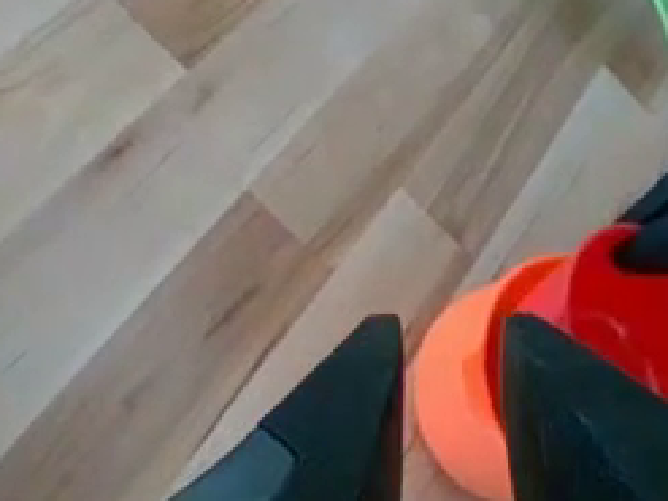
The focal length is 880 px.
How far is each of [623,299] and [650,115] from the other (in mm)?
190

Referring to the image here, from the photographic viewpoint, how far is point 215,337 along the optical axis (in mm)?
296

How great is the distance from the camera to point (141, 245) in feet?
0.962

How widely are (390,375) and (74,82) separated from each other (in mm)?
241

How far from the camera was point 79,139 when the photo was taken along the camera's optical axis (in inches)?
11.56

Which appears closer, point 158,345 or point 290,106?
point 158,345

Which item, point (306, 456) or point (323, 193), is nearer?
point (306, 456)

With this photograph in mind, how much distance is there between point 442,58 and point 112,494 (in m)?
0.224

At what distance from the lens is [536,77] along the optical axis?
15.94 inches

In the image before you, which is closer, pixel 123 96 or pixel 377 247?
pixel 123 96

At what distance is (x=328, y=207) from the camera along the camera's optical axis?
0.331 m

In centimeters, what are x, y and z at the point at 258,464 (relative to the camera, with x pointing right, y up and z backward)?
(-0.6, -1.6, -6.8)

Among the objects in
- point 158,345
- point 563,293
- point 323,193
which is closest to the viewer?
point 563,293

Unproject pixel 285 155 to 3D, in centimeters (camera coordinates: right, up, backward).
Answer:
(-1.8, 3.6, -32.9)

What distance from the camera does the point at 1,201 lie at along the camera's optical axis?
0.907ft

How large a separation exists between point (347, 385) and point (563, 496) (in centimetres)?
2.3

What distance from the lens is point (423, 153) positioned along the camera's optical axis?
36.0 centimetres

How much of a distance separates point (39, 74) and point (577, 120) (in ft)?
0.800

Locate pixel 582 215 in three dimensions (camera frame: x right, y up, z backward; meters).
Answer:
(0.113, 0.016, -0.393)

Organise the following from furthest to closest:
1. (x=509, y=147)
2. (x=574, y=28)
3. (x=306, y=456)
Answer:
(x=574, y=28) > (x=509, y=147) > (x=306, y=456)

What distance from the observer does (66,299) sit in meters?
0.277

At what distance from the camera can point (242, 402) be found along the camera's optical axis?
0.294m
